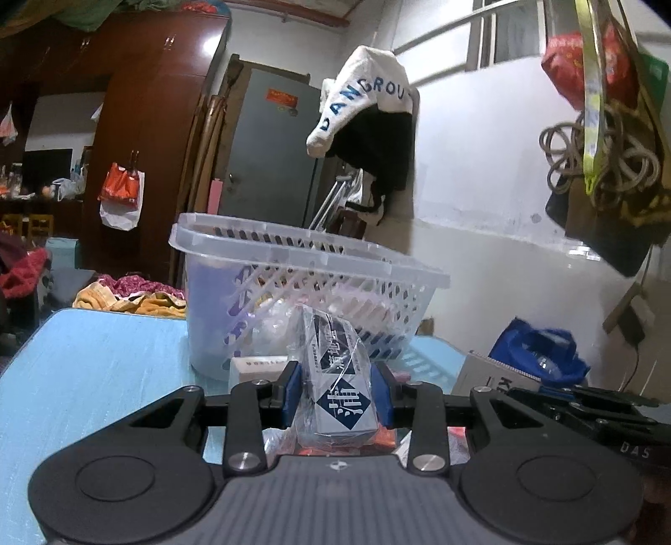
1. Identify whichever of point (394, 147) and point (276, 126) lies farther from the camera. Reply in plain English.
Given point (394, 147) and point (276, 126), the farther one from the lens is point (276, 126).
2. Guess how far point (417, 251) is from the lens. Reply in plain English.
Judging by eye, point (417, 251) is 4.0 ft from the camera.
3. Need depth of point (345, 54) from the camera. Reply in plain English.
The picture puts point (345, 54) at a depth of 7.1 ft.
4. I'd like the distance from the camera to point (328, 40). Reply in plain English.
The estimated depth of point (328, 40) from the camera is 7.5 ft.
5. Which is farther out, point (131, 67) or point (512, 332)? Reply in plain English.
Comparing point (131, 67) with point (512, 332), the object at greater depth is point (131, 67).
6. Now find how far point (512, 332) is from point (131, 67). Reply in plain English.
Straight-line distance, point (131, 67) to point (512, 332): 8.9 ft.
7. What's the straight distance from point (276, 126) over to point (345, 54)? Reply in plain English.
The actual distance between point (276, 126) and point (345, 54) is close to 3.1 ft.
